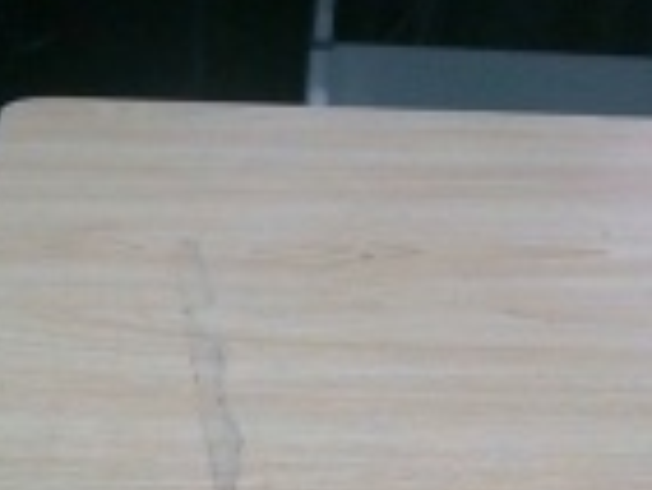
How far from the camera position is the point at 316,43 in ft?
5.654

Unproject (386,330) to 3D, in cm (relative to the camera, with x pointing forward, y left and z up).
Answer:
(30.9, -1.8, -2.7)

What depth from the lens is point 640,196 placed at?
1.479ft

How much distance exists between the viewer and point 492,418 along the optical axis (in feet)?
0.872

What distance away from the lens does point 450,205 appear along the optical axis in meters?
0.421

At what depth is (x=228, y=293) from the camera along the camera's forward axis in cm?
32.5

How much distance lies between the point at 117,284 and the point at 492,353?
0.396ft

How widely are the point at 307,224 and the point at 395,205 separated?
0.047m

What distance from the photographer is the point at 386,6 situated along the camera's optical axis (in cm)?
196.5

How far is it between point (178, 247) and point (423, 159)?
0.161 metres

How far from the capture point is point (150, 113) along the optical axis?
511mm

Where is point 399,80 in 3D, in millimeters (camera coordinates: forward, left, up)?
(1844, -130, 289)

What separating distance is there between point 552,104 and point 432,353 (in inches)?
66.61

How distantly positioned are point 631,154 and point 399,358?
0.267 metres

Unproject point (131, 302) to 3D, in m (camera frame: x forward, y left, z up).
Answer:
(0.312, 0.061, -0.018)

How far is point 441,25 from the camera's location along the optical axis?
2.005 metres

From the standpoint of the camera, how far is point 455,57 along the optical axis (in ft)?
6.159
